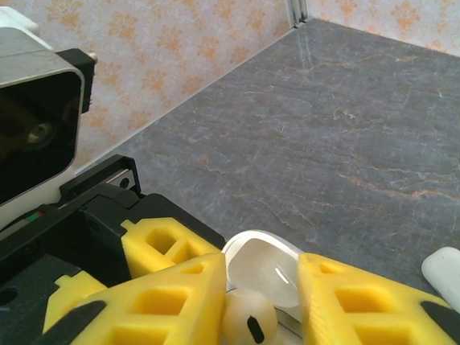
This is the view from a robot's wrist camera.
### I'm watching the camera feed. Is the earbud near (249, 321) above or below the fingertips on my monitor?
Below

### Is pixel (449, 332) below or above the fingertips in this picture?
Below

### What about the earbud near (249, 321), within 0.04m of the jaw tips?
Yes

